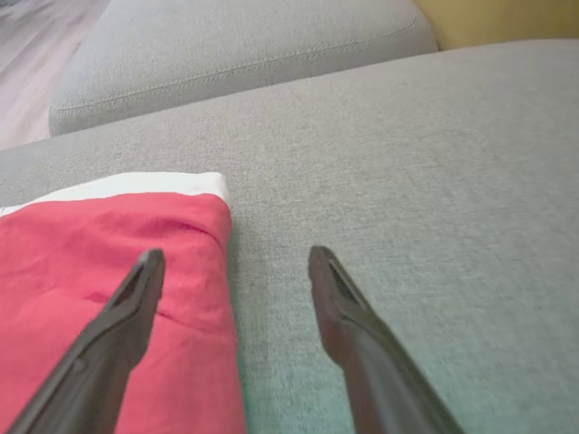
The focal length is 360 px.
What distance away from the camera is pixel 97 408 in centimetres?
6.0

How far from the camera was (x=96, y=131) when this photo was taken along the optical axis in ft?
1.04

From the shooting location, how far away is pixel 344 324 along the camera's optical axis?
3.26 inches

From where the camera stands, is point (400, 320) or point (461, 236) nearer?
point (400, 320)

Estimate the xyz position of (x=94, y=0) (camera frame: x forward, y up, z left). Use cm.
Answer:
(223.3, 146.9, 130.5)

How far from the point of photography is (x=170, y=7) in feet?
1.81

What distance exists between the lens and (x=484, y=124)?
0.804ft

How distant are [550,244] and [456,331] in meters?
0.07

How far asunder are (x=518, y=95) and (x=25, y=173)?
37.8 centimetres

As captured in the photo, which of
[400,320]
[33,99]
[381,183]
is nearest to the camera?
[400,320]

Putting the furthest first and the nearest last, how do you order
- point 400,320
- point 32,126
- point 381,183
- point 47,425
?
1. point 32,126
2. point 381,183
3. point 400,320
4. point 47,425

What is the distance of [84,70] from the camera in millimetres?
480

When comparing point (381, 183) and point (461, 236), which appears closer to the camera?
point (461, 236)

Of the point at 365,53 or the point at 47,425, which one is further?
the point at 365,53

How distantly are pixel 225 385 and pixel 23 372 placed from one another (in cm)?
7.1

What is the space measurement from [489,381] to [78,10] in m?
2.82

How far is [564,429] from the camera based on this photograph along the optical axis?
0.421 feet

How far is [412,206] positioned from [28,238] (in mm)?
192

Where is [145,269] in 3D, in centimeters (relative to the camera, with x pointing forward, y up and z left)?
(9.1, -1.4, 3.9)

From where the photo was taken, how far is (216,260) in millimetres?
145

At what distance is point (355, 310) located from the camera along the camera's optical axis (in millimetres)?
85

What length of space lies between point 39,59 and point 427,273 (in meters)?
2.14

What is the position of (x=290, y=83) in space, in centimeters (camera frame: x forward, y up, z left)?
(33.9, 12.4, 0.0)
